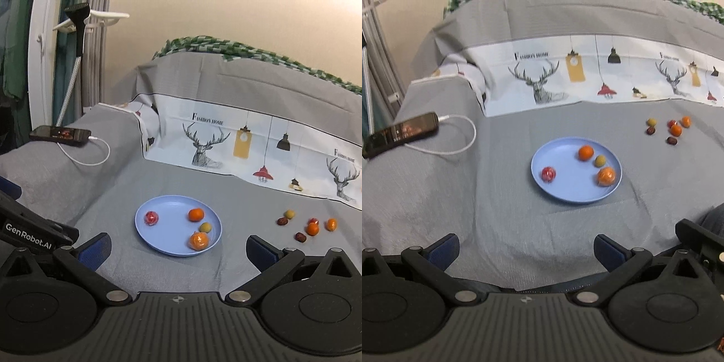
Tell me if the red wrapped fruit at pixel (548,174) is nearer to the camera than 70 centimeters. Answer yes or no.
yes
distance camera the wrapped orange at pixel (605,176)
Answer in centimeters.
approx. 41.3 centimeters
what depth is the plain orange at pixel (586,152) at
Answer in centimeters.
approx. 46.8 centimeters
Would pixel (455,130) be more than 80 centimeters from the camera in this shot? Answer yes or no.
no
